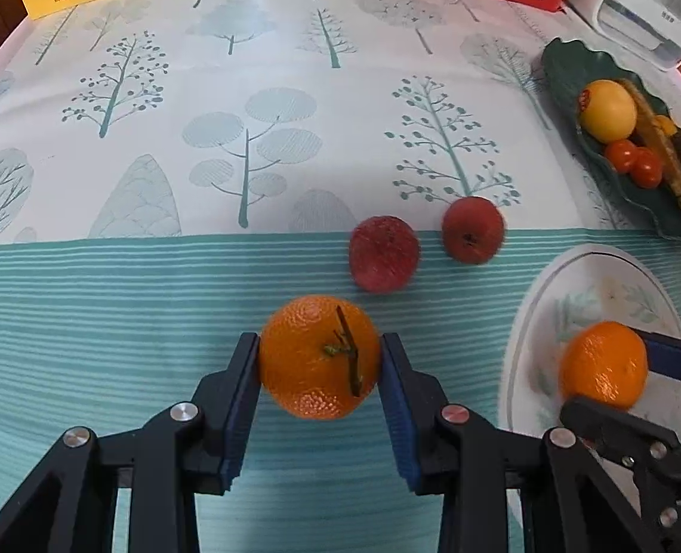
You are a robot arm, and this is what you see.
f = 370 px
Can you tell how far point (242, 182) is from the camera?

Close to 18.7 cm.

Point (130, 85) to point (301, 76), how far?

About 12.5 cm.

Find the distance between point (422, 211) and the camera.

19.5 cm, roughly.

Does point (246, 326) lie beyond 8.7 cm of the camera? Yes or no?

yes

